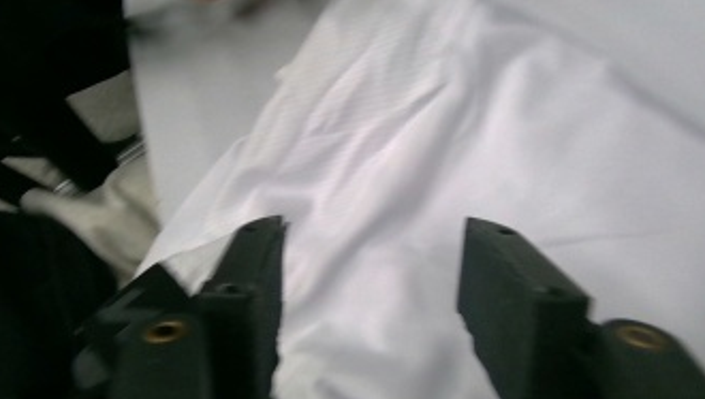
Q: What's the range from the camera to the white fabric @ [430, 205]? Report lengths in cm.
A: 18.5 centimeters.
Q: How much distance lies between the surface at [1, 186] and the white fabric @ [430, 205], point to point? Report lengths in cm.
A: I'd say 142.9 centimeters.
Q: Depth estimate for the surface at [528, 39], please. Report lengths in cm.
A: Somewhere near 18.1 centimeters.
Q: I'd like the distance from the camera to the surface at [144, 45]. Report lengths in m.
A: Roughly 0.337 meters from the viewpoint.
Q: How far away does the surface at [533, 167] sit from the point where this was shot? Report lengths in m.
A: The depth is 0.175 meters.
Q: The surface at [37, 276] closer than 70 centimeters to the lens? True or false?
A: true
